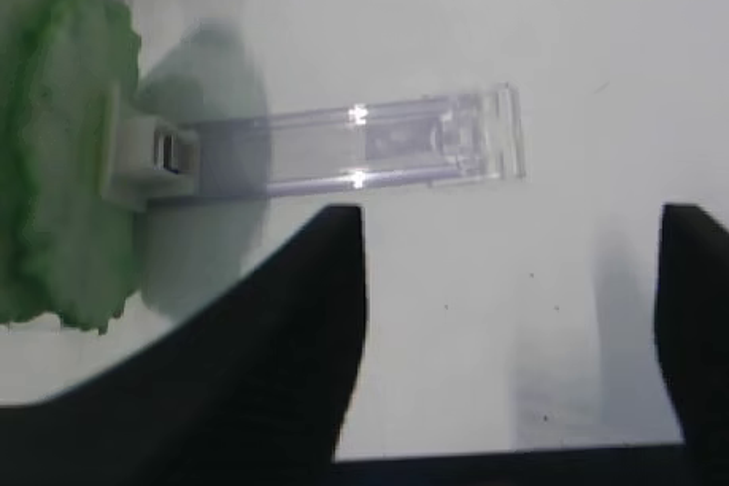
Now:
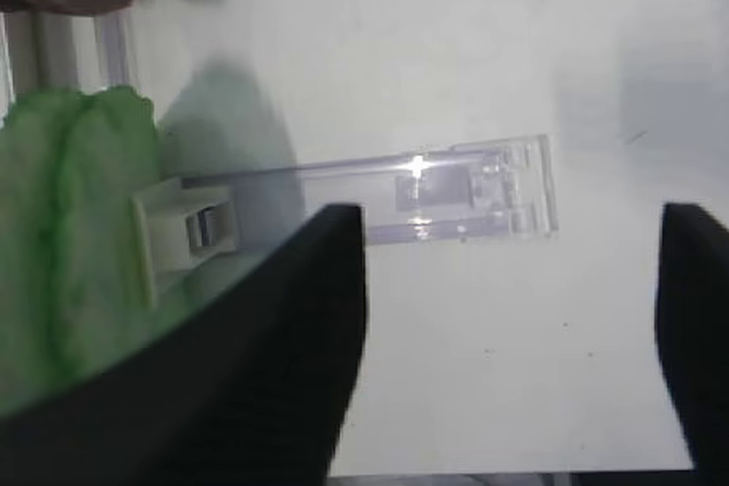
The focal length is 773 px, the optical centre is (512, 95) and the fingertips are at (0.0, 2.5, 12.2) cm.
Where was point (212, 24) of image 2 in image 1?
out of view
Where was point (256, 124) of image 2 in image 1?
[235, 80]
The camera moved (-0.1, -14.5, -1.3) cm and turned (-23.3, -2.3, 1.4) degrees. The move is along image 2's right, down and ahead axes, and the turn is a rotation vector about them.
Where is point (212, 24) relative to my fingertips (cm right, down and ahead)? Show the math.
Same point in image 1: out of view, so can't triangulate
Depth ≈ 31.5 cm
Right of the camera = (x - centre x) × depth / focal length = (212 - 512) × 31.5 / 773 = -12.2 cm
Down from the camera = (y - centre y) × depth / focal length = (24 - 95) × 31.5 / 773 = -2.9 cm
Offset = (right, down, depth) - fingertips = (-12.2, -2.9, 31.5) - (0.0, 2.5, 12.2) = (-12.2, -5.4, 19.3) cm
Between the fingers? no
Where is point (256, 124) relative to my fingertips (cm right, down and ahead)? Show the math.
Same point in image 1: (235, 80)
Lens distortion: small
Corrected for the turn = (235, 80) rotated by (23.3, 2.3, -1.4) degrees = (241, -246)
Shift in y = -246 - 124 = -370 px
Pixels from centre = -246 - 95 = -341 px
Depth = (focal length × move down - pixels from centre × move ahead) / shift = (773 × (-14.5) - (-341) × (-1.3)) / (-370) = (-11208.5 - 443.3) / (-370) = -11651.8 / (-370) = 31.5 cm
Right of the camera = (x - centre x) × depth / focal length = (256 - 512) × 31.5 / 773 = -10.4 cm
Down from the camera = (y - centre y) × depth / focal length = (124 - 95) × 31.5 / 773 = 1.2 cm
Offset = (right, down, depth) - fingertips = (-10.4, 1.2, 31.5) - (0.0, 2.5, 12.2) = (-10.4, -1.3, 19.3) cm
Between the fingers? no
